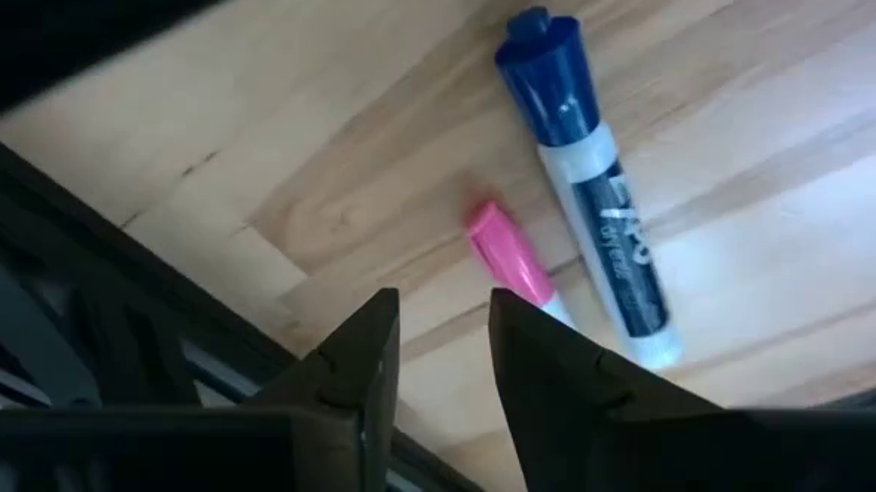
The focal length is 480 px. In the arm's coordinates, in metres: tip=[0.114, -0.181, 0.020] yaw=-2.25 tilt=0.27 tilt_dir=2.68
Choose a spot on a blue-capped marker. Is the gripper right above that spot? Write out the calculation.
Blue-capped marker: at (585, 188)
Spot straight below the gripper: (431, 222)
Offset right in the picture ≈ 0.033 m
Offset up in the picture ≈ 0.021 m
Picture right, in the arm's axes = (cos(yaw), sin(yaw)) = (cos(-2.25), sin(-2.25)) = (-0.628, -0.778)
Picture up, in the arm's axes = (-sin(yaw), cos(yaw)) = (0.778, -0.628)
Move = offset right · picture right + offset up · picture up = 0.033 · (-0.628, -0.778) + 0.021 · (0.778, -0.628) = (-0.004, -0.039) m
Target = tip + move = (0.114, -0.181) + (-0.004, -0.039) = (0.110, -0.220) m
Length of the move = √((-0.004)² + (-0.039)²) = 0.039 m
Lined up (within 0.02 m)? 0.039 ≥ 0.02, so no
